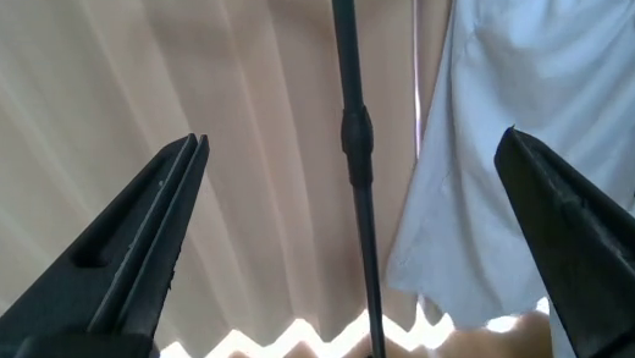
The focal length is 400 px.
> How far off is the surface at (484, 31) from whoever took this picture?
0.466 meters
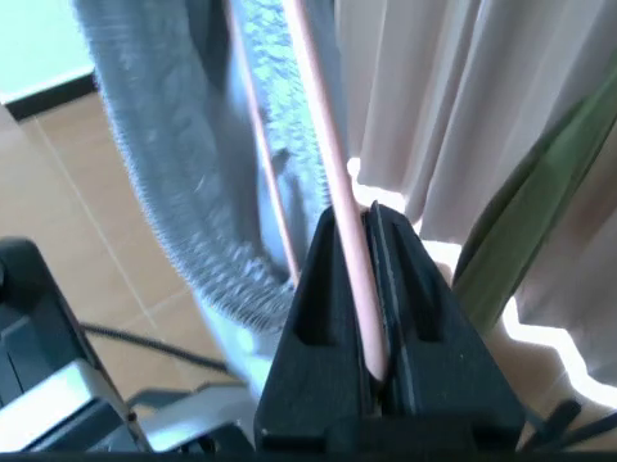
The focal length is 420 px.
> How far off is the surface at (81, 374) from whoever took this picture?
0.439 meters
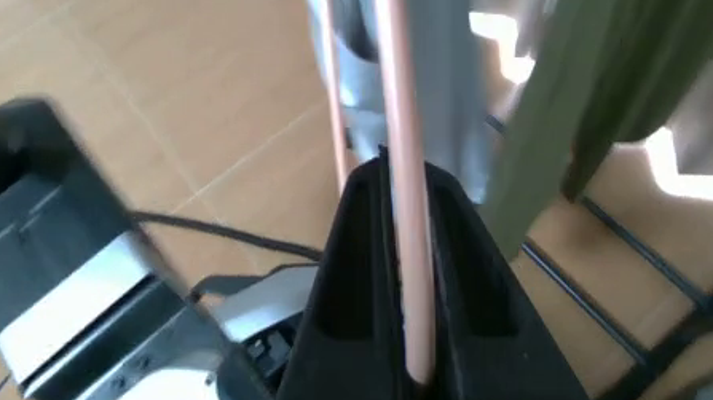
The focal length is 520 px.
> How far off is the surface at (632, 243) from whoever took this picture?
0.957 meters
